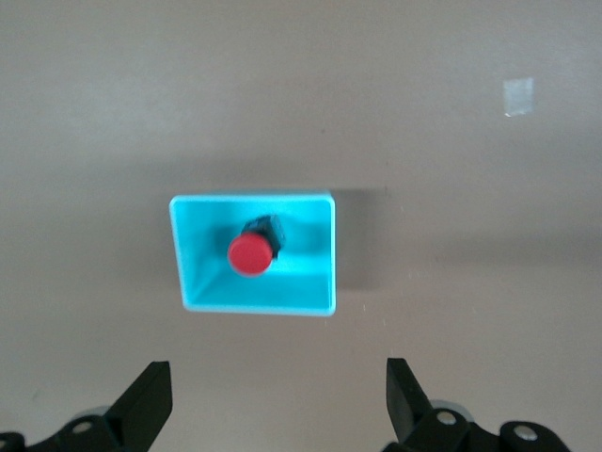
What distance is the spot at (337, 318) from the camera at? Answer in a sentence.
Along the camera's viewing axis, the spot at (337, 318) is 40.6 centimeters out.
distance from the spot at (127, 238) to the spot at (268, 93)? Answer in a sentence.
The spot at (127, 238) and the spot at (268, 93) sit about 22.6 centimeters from each other.
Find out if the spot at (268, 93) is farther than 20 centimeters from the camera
yes
